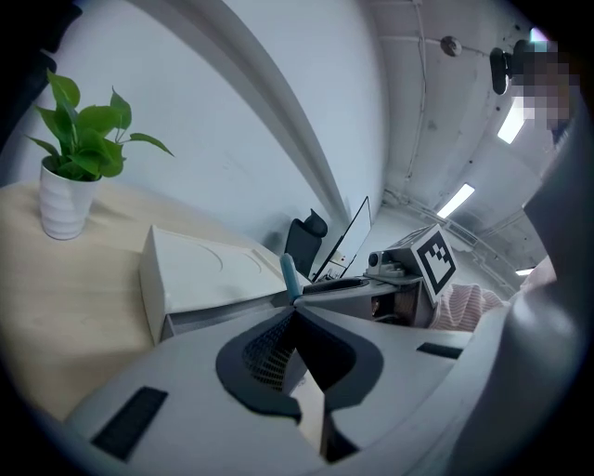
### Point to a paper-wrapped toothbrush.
I can't tell, because I don't see any paper-wrapped toothbrush.

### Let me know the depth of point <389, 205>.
3.63 meters

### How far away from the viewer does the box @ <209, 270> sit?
0.18 meters

